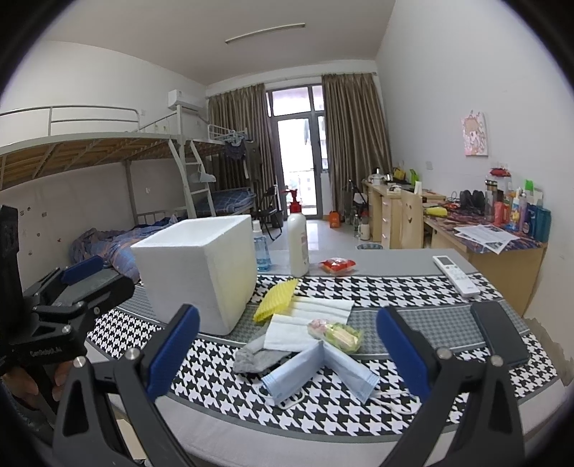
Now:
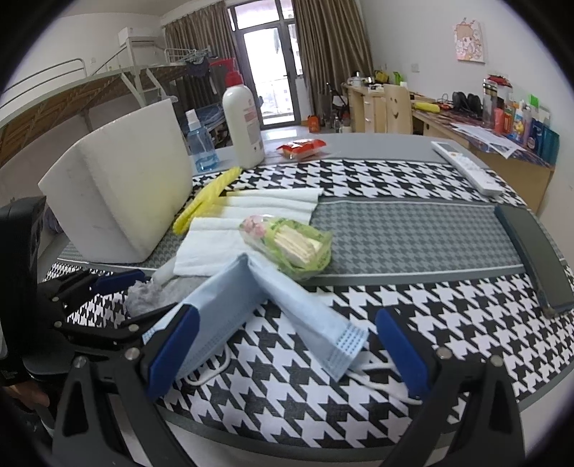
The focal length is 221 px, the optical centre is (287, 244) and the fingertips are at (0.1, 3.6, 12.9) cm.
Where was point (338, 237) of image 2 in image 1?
[363, 333]
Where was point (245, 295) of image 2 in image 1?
[315, 363]
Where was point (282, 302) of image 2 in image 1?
[342, 364]
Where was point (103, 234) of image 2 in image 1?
[202, 310]
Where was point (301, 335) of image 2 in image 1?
[345, 382]
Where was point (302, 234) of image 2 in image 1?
[347, 331]
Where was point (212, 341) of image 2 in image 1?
[295, 386]
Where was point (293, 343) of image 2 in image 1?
[340, 387]
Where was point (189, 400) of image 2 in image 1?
[278, 418]
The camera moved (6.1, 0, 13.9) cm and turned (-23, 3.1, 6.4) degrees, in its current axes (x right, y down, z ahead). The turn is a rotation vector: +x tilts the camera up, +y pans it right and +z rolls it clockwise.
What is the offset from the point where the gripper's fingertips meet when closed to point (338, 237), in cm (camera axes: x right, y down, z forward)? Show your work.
Match in image 1: (363, 333)
Lens distortion: too large to triangulate
Estimated depth ≈ 20.3 cm
Right of the camera = (x - centre x) * depth / focal length = (338 - 287) * 20.3 / 221 = 4.7 cm
Down from the camera = (y - centre y) * depth / focal length = (237 - 244) * 20.3 / 221 = -0.6 cm
From the fingertips = (right, down, depth) - fingertips = (4.7, -0.6, 20.3) - (0.1, 3.6, 12.9) = (4.6, -4.2, 7.4) cm
Between the fingers? no
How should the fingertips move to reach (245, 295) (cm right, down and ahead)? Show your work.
Match in image 1: (315, 363)
Lens distortion: too large to triangulate
Estimated depth ≈ 14.4 cm
Right of the camera ≈ -2.9 cm
Down from the camera ≈ 3.4 cm
From the fingertips = (right, down, depth) - fingertips = (-2.9, 3.4, 14.4) - (0.1, 3.6, 12.9) = (-3.0, -0.2, 1.5) cm
Between the fingers? maybe
